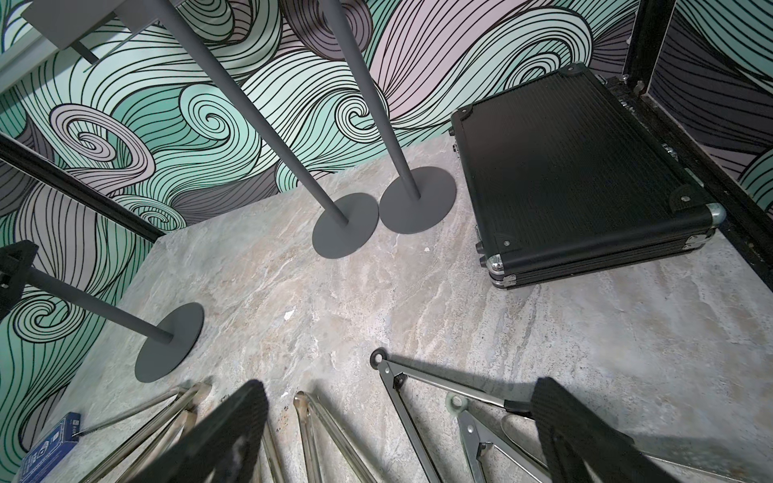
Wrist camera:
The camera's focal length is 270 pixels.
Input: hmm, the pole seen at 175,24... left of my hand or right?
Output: Left
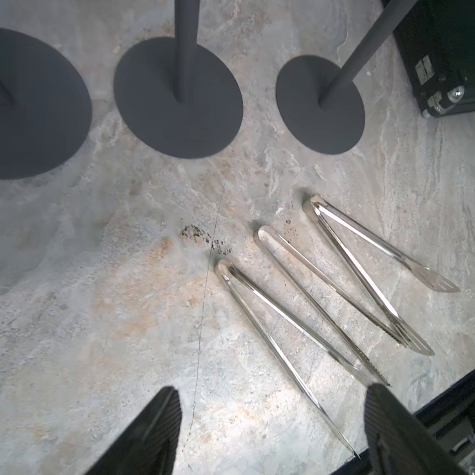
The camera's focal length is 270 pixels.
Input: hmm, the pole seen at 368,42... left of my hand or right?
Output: Right
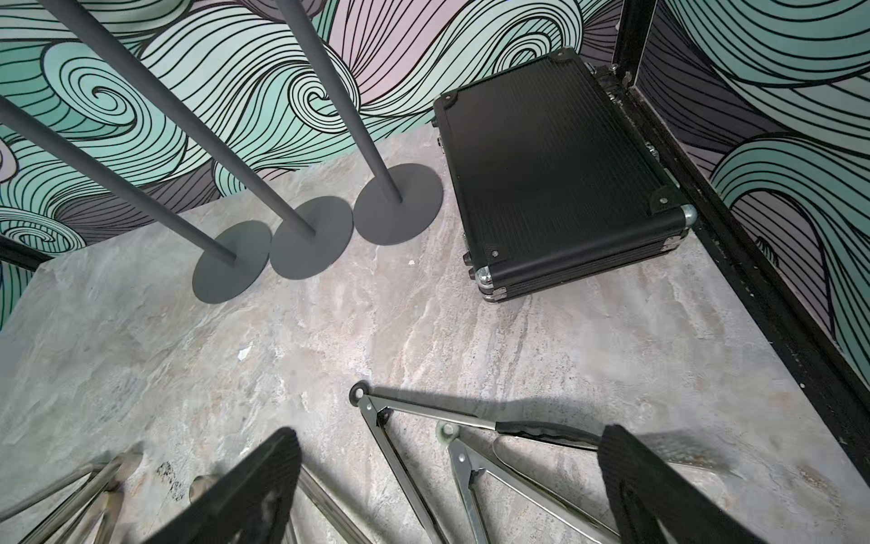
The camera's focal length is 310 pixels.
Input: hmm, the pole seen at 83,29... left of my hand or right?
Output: Left
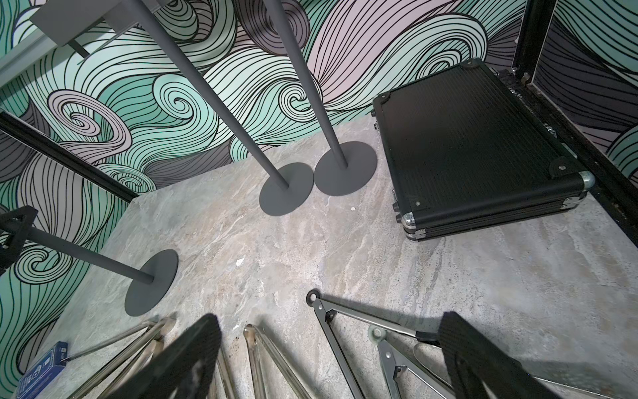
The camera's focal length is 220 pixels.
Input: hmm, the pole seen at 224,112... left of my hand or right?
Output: Left
